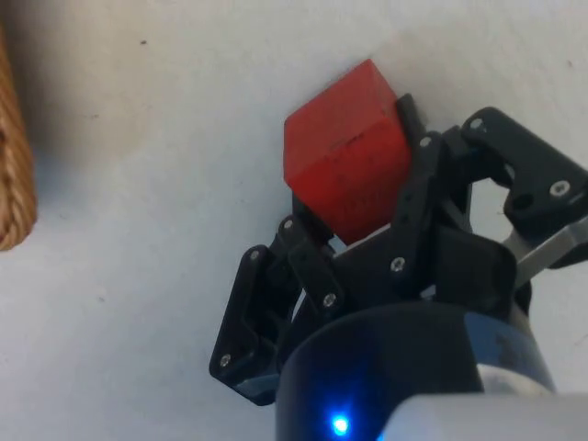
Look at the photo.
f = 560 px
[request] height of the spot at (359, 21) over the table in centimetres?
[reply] 0.0
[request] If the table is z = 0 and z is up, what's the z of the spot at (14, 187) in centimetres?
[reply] 6.0
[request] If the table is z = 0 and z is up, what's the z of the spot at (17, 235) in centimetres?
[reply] 5.9
